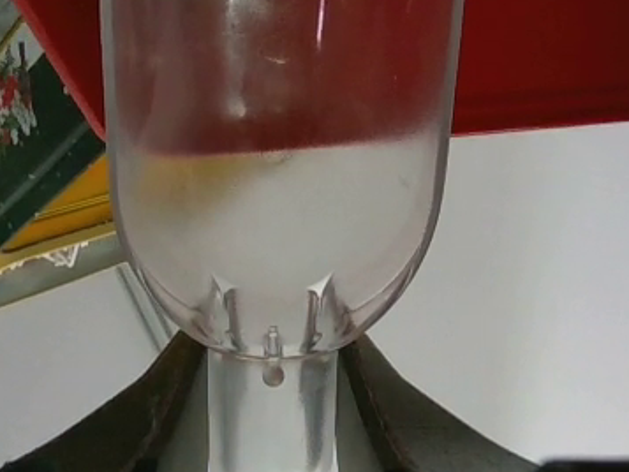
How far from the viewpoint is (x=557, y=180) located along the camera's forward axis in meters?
0.540

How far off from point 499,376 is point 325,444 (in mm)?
521

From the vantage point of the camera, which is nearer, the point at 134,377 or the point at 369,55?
the point at 369,55

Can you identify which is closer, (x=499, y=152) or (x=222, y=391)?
(x=222, y=391)

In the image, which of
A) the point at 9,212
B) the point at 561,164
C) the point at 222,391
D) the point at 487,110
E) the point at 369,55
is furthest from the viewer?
the point at 561,164

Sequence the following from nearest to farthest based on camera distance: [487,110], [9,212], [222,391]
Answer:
1. [222,391]
2. [487,110]
3. [9,212]

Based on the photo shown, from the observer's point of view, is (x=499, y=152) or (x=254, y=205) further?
(x=499, y=152)

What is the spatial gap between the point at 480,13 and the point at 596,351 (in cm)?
45.2

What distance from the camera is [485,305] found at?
607mm

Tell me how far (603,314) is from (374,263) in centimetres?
48.9

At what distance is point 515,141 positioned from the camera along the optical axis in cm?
55.1

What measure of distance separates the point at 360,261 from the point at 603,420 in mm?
534

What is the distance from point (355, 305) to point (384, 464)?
50 millimetres

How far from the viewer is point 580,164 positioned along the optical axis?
1.731ft

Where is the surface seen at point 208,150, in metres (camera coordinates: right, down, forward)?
(-0.016, -0.013, 0.105)

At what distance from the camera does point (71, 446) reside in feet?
0.252

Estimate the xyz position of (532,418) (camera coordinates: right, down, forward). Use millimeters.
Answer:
(191, 159, 611)

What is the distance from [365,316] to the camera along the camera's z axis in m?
0.121

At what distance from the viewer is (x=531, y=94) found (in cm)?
16.9

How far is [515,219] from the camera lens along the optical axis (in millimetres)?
569

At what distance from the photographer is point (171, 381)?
3.95 inches

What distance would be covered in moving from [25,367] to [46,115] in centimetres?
56.9

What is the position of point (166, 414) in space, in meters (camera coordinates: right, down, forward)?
(-0.019, 0.023, 0.088)
